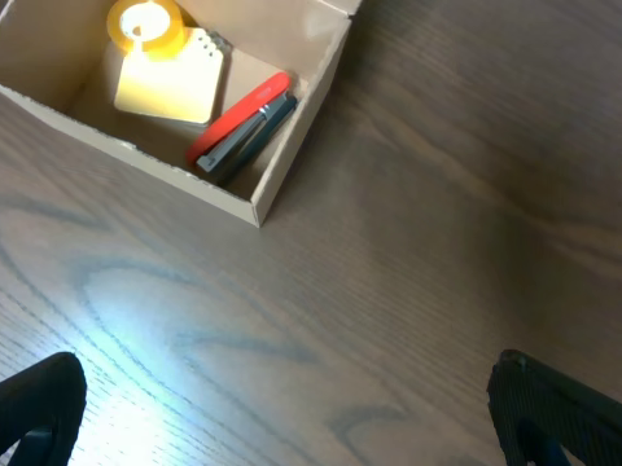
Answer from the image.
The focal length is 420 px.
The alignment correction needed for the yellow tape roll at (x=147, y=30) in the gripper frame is 0.110 meters left and 0.079 meters up.
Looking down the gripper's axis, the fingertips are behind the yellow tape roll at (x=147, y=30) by 0.297 meters.
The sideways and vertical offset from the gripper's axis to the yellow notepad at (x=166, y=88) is 0.095 meters left and 0.036 meters up.
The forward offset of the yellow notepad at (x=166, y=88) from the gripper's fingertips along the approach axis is 0.280 meters.
